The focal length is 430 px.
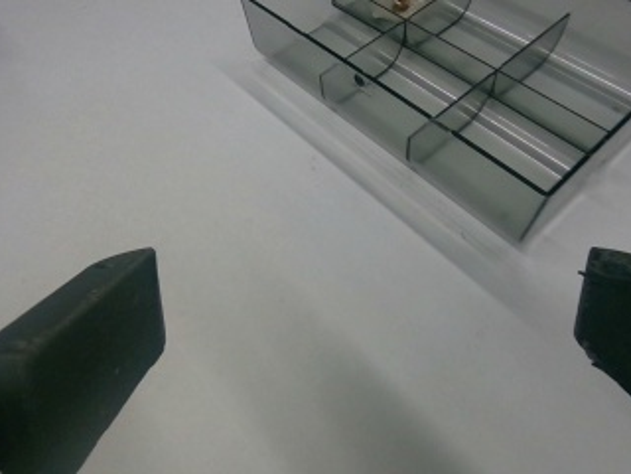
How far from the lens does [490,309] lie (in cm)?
16.7

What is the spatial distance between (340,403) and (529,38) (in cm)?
22.9

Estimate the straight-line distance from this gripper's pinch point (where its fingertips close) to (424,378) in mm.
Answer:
70

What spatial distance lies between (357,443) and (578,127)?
17.9cm

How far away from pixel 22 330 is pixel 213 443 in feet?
0.36

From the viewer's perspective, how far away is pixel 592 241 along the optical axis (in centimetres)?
17.6

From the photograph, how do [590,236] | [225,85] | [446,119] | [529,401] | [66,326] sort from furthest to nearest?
[225,85] → [446,119] → [590,236] → [529,401] → [66,326]

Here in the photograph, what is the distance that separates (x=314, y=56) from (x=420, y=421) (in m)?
0.16

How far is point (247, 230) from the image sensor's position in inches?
7.88

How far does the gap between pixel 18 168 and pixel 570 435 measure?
28.6cm

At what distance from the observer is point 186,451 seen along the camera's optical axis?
15.4 cm

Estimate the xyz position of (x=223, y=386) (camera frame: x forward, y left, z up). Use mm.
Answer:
(165, 35, -57)

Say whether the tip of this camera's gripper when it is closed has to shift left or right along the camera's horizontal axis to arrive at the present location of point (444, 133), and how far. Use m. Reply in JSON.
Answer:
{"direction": "right", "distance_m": 0.036}

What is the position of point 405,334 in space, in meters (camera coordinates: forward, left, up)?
(0.166, -0.035, -0.038)

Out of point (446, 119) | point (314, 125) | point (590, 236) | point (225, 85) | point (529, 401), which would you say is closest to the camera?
point (529, 401)

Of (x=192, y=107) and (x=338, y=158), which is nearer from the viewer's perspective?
(x=338, y=158)

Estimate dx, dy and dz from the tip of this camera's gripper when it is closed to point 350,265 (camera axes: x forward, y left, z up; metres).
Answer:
(0.072, -0.002, -0.006)

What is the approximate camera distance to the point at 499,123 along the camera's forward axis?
21.1cm

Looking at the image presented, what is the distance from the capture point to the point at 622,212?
18.2cm

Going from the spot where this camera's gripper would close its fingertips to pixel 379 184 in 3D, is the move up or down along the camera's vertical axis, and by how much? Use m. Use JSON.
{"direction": "up", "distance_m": 0.031}

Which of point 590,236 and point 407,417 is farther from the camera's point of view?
point 590,236

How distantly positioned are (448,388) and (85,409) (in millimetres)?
123

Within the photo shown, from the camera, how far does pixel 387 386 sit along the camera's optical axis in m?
0.16

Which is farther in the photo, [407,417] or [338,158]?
[338,158]

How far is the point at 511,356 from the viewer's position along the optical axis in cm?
15.7

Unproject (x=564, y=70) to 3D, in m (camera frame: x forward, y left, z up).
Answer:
(0.226, -0.135, 0.091)

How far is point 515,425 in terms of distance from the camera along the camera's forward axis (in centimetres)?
14.5
